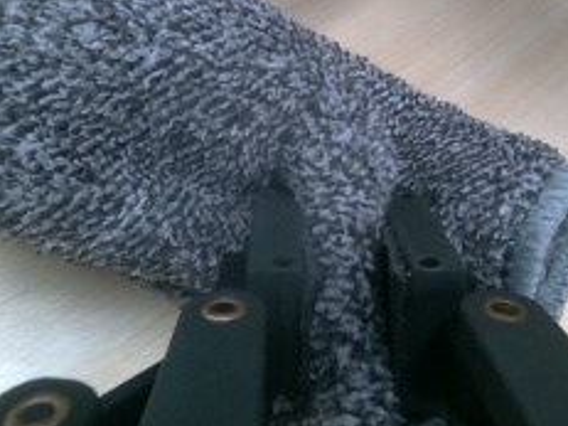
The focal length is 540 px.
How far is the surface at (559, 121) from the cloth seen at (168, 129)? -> In the real scene, the surface at (559, 121) and the cloth seen at (168, 129) are separated by 13.5 cm, point to point.
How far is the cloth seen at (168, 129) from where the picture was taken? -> The camera depth at the cloth seen at (168, 129) is 8.3 cm.
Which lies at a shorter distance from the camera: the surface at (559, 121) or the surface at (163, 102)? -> Checking the surface at (559, 121) against the surface at (163, 102), the one with less depth is the surface at (163, 102).
